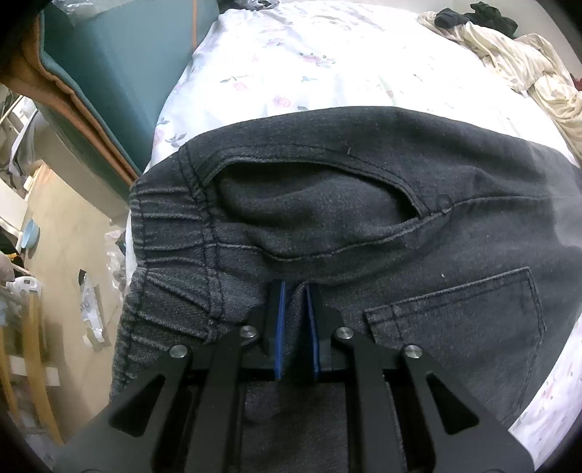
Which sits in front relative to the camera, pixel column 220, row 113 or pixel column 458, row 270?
Pixel column 458, row 270 is closer to the camera.
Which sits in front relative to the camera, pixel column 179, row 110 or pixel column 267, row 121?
Pixel column 267, row 121 is closer to the camera.
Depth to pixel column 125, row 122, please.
110 mm.
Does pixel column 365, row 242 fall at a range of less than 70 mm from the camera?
no
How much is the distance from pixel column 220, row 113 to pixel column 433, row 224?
170 mm or so.
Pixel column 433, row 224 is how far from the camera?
Roughly 114 mm.
